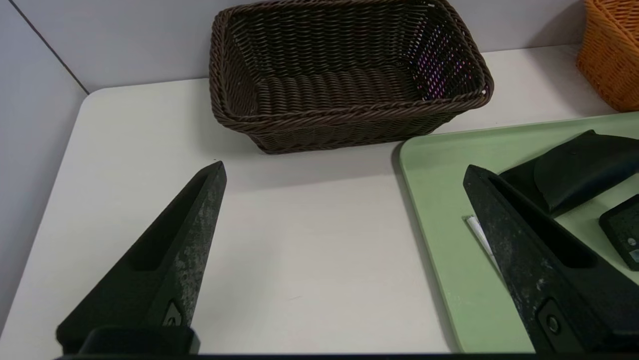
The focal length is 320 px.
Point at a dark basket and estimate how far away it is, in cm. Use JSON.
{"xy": [340, 73], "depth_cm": 47.5}
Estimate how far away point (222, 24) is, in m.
0.384
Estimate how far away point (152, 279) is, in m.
0.071
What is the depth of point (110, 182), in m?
0.395
